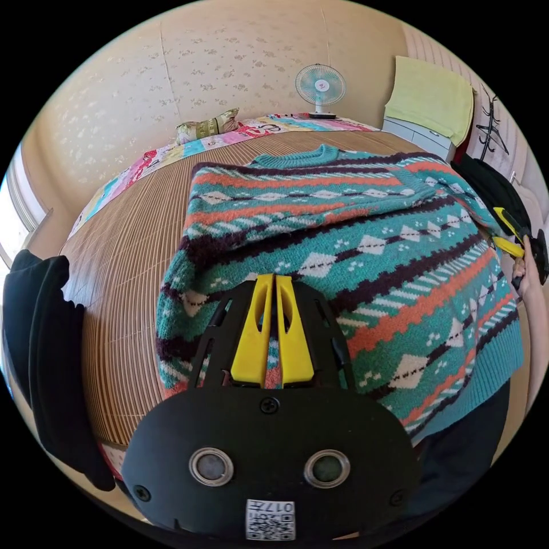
- true distance the spot at column 164, row 341 to the spot at column 237, row 267: 11cm
- the spot at column 235, row 362 depth: 7cm
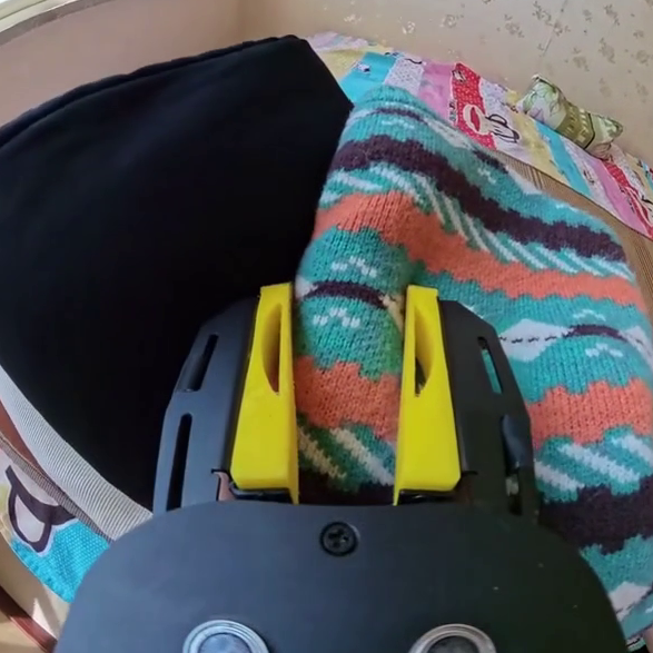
- true distance the spot at column 599, row 137 to the spot at column 333, row 557: 151cm
- the spot at column 599, row 137 depth: 78cm
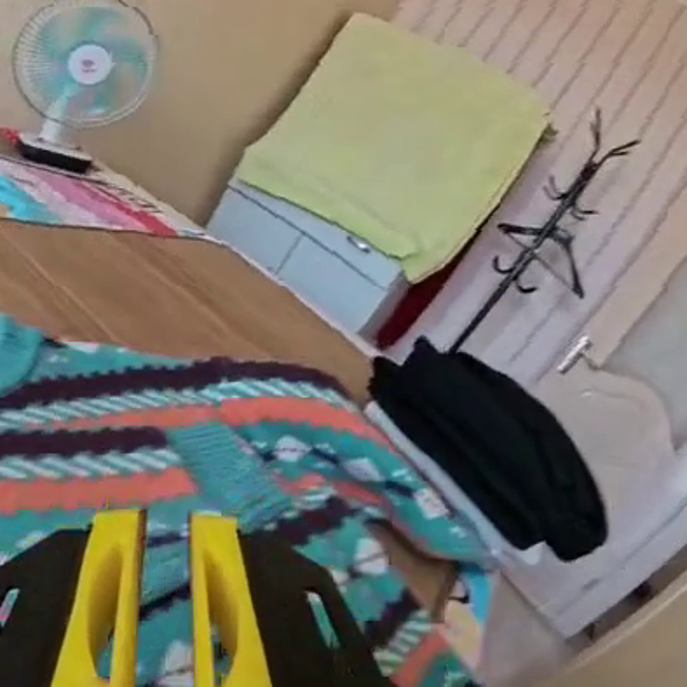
- true distance the spot at column 375, row 576 to the spot at column 588, row 299: 211cm
- the spot at column 163, row 499 depth: 34cm
